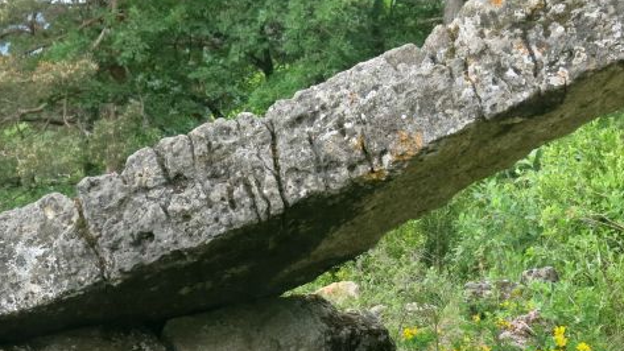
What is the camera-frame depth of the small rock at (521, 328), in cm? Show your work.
Edges: (535, 308), (520, 347)
Physical size across the view ≈ 28.2 cm
Size in the image = √((535 − 520)² + (347 − 308)²) = 42 px
Focal length ≈ 890 px
Distance from the camera = focal length × physical size / size in the image = 890 × 28.2 / 42 = 597.6 cm
